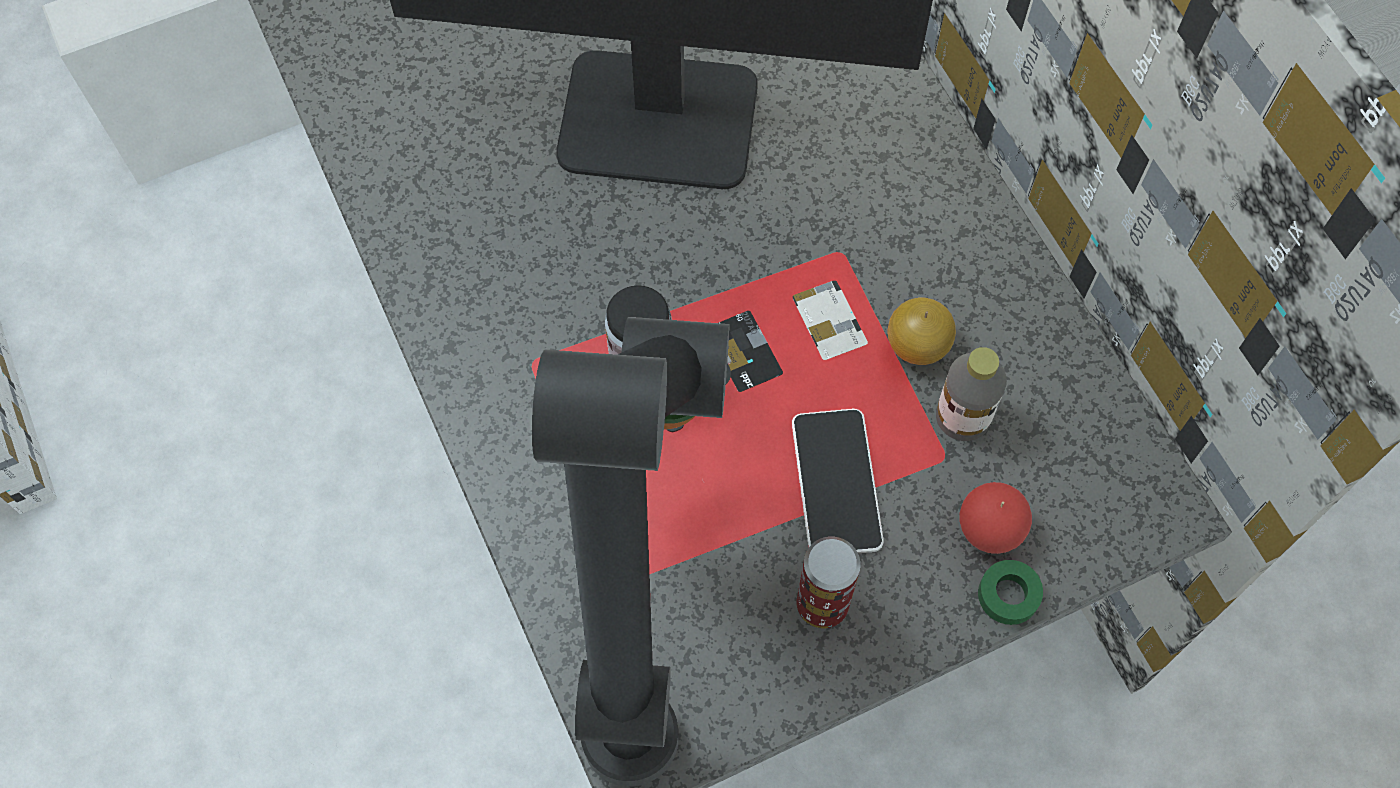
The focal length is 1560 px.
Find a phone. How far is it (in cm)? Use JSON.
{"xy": [837, 478], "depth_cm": 162.2}
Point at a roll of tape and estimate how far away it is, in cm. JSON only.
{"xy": [1018, 576], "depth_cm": 156.8}
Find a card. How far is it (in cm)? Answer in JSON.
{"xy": [749, 353], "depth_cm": 169.1}
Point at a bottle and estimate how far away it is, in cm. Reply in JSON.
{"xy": [971, 395], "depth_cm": 156.0}
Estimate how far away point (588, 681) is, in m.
1.36
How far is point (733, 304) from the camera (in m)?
1.72
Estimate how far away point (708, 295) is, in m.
1.72
